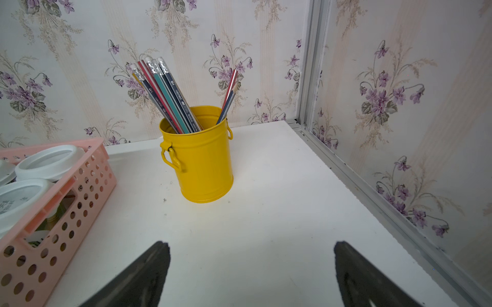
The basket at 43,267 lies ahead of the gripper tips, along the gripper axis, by 0.042 metres.
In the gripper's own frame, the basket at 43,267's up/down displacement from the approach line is 0.086 metres down.
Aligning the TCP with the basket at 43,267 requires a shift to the left.
